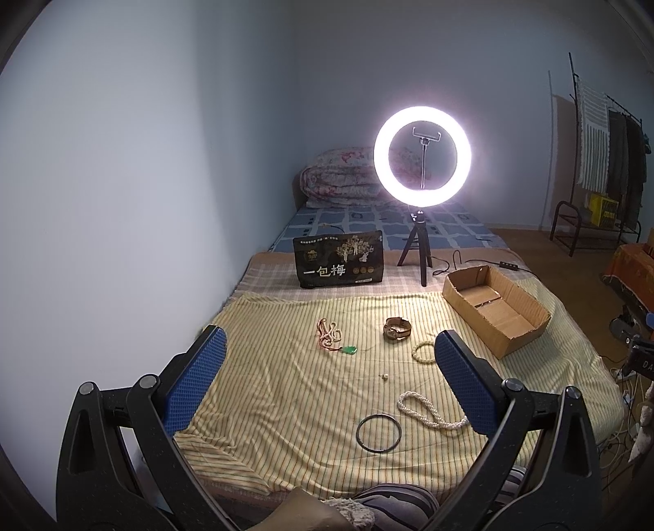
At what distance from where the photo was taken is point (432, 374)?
1.334ft

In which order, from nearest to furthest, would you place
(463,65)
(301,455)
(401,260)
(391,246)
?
1. (301,455)
2. (401,260)
3. (391,246)
4. (463,65)

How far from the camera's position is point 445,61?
4.312ft

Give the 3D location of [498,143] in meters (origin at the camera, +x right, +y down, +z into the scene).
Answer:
(1.392, -0.932, 1.553)

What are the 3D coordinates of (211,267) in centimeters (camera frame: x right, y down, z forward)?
(-30.1, 2.6, 60.8)

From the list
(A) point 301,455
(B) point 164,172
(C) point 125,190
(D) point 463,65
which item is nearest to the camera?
(A) point 301,455

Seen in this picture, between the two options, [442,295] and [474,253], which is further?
[474,253]

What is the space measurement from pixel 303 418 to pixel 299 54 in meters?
2.095

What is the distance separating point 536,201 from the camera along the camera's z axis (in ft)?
5.546

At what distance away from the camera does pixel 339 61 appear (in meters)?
1.431

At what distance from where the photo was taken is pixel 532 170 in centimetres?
157.7

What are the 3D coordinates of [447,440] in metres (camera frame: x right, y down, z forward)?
(0.187, 0.285, 0.282)

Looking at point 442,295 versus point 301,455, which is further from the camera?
point 442,295

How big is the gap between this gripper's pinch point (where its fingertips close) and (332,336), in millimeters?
415

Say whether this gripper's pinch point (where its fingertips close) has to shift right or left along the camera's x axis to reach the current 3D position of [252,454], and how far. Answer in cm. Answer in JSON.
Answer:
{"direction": "left", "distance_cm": 11.6}

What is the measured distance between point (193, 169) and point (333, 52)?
1.617 meters

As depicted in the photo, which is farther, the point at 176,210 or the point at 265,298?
the point at 265,298

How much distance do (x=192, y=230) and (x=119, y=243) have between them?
0.718ft

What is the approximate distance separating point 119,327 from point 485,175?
7.582 feet

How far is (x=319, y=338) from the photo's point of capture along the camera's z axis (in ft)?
1.719

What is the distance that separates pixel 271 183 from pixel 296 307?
0.636 m

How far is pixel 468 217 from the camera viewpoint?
1219mm

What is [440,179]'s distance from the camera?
601 mm

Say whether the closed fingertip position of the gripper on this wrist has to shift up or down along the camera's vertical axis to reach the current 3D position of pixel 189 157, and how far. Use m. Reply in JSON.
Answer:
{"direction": "up", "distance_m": 0.268}

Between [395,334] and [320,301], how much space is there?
214 millimetres

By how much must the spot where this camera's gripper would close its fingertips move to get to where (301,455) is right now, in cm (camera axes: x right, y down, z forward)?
(-3.9, 26.2, 15.9)

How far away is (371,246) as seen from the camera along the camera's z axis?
66.7 centimetres
